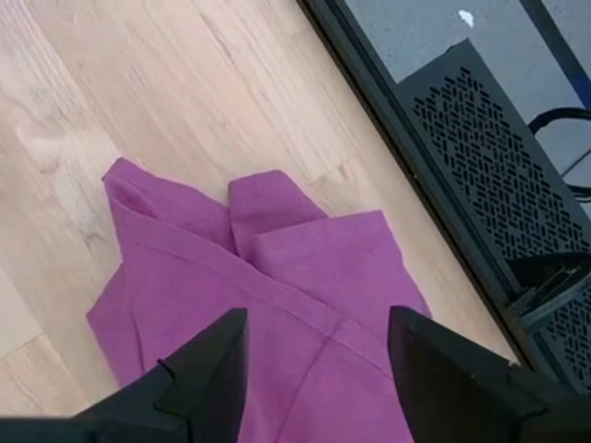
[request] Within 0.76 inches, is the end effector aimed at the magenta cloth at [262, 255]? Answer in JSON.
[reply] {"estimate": false}
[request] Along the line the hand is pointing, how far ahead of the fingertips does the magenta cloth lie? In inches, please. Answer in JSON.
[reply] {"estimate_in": 5.5}
